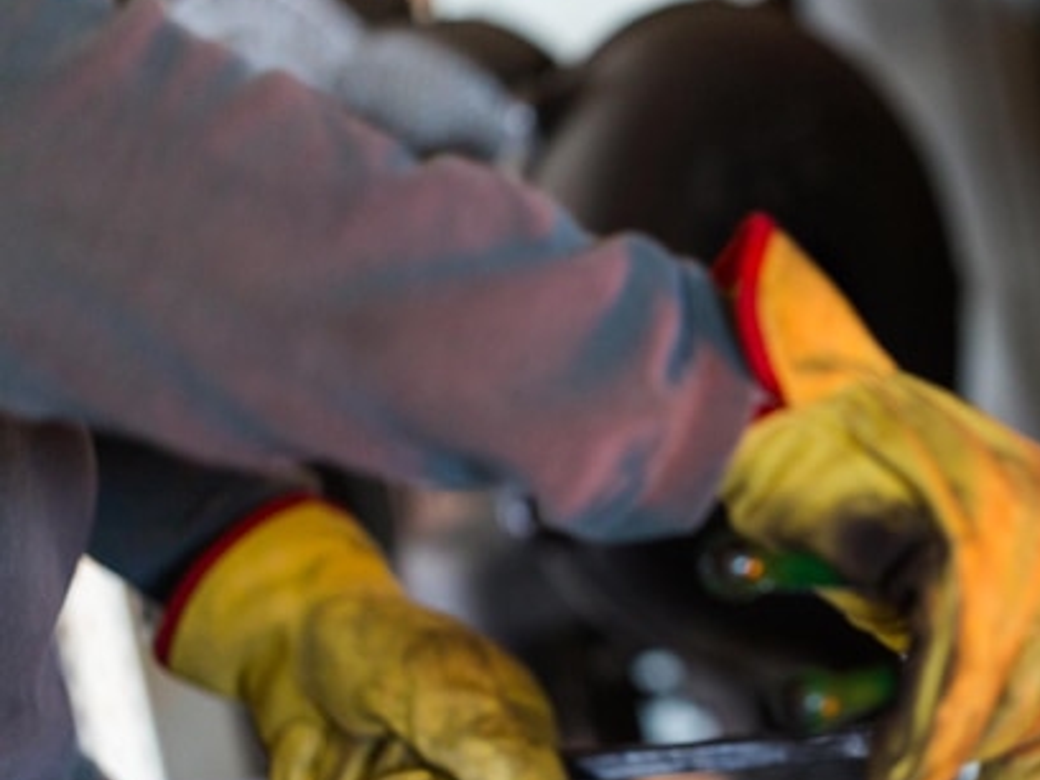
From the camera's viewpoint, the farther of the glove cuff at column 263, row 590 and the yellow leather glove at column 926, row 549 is the glove cuff.
